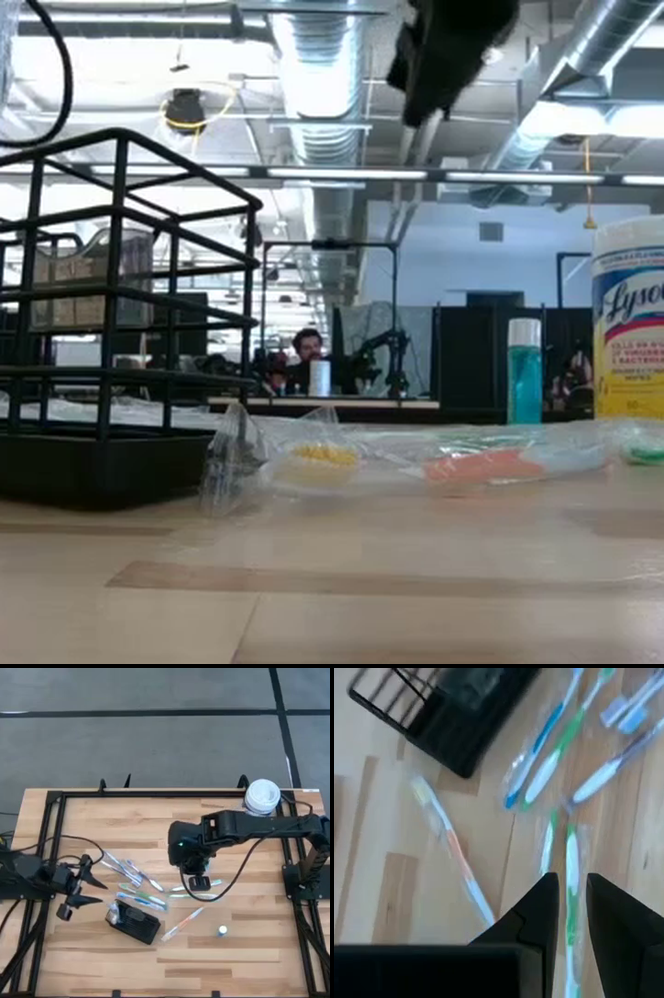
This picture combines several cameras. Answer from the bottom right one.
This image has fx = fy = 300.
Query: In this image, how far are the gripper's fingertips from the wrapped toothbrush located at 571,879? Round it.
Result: roughly 0.19m
